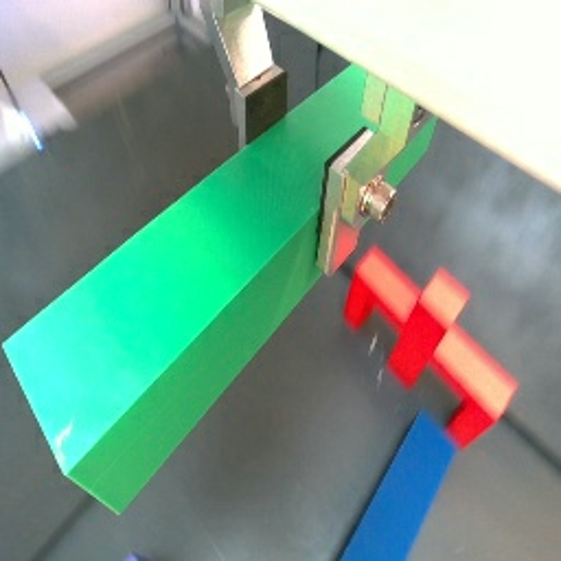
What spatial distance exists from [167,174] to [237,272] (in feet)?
0.783

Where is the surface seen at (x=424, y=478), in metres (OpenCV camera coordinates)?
(0.126, 0.123, 0.286)

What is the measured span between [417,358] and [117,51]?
69.7 centimetres

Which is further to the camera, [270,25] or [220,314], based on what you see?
[270,25]

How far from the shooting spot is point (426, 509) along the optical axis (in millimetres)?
275

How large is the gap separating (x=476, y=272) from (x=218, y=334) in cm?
33.2

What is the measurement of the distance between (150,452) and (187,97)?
29.1cm

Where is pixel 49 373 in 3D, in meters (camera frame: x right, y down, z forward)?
(-0.068, 0.020, 0.102)

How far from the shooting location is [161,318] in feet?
0.368

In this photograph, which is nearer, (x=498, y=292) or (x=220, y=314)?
(x=220, y=314)

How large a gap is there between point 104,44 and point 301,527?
2.433 feet

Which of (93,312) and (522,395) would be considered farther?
(522,395)

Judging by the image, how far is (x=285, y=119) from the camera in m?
0.166

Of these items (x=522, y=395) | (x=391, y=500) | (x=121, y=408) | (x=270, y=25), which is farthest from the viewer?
(x=270, y=25)

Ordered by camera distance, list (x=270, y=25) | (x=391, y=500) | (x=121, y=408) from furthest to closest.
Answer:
(x=270, y=25) > (x=391, y=500) > (x=121, y=408)

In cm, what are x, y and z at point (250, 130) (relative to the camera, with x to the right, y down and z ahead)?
(-1.0, -5.1, 15.4)

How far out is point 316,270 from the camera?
0.166 meters

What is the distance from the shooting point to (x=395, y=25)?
63mm

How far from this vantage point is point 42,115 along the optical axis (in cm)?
54.3

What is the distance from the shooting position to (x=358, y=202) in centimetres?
12.5

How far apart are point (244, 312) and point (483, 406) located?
0.838ft

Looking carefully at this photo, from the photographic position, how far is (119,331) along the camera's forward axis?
0.359 ft

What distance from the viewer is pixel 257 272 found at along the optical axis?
122 millimetres
